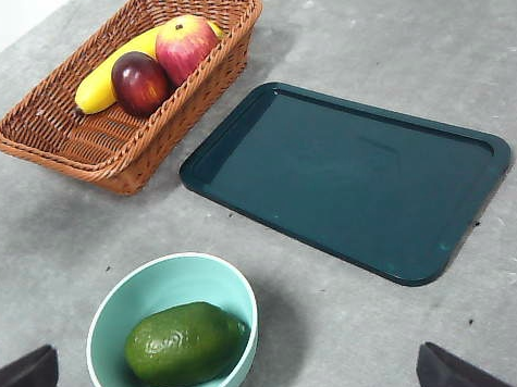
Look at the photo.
To set a cup at the far left of the pair in the image, next to which object should it go, the red apple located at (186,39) or the banana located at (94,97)? Answer: the banana
After rotating the picture a whole turn, is the banana on the right or left of the red apple? Answer: left
Which image half, right or left, should the arm drop a lid in so it shares a side with the teal bowl located at (171,281)? Answer: left
Could the robot's hand more easily wrap fully around the red apple than around the dark tray located at (379,188)? Answer: yes
